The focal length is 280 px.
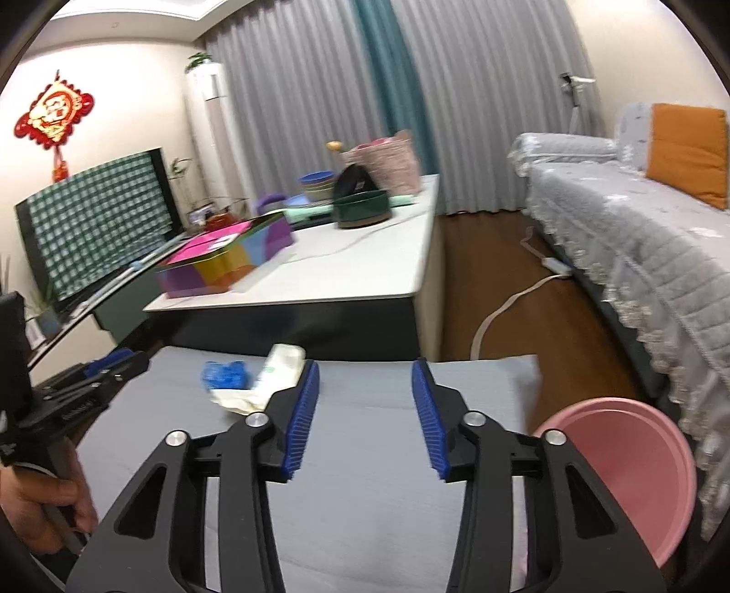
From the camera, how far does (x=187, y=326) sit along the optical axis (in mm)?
454

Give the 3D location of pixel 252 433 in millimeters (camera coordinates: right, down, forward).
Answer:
(-32, 38, 68)

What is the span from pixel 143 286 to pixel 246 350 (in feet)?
3.95

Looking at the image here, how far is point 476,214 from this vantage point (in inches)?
75.81

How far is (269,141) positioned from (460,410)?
8.121ft

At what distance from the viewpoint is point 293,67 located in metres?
1.61

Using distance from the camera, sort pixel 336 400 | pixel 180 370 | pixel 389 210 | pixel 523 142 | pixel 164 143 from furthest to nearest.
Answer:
pixel 164 143, pixel 523 142, pixel 389 210, pixel 180 370, pixel 336 400

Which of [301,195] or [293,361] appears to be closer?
[293,361]

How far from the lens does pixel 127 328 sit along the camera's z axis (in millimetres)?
1033

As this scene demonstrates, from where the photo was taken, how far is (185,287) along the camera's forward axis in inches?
17.95

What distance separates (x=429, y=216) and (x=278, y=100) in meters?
2.06

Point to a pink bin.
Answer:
(639, 461)

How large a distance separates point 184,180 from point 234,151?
445 mm

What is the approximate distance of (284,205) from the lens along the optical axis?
0.89m

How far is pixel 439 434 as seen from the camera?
72mm

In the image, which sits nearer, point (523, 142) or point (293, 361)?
point (293, 361)

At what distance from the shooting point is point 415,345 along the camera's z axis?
33.3 centimetres

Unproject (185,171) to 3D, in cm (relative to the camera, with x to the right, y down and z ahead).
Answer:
(-131.1, -94.1, 159.1)
